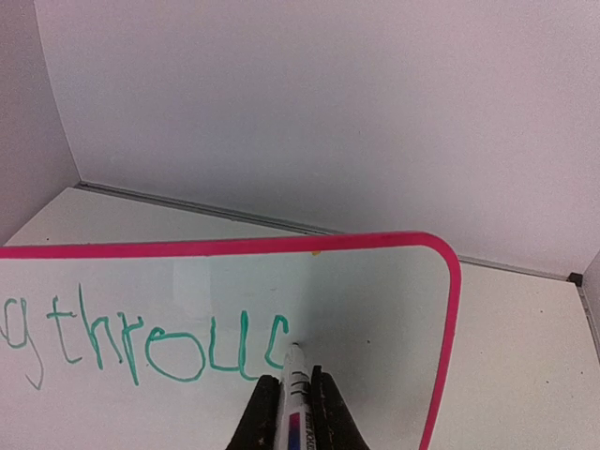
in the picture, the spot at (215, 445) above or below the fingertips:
Below
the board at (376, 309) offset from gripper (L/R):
Right 3.7 cm
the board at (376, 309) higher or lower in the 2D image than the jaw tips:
Higher
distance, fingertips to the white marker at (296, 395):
1.7 cm
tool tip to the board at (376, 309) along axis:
5.0 cm
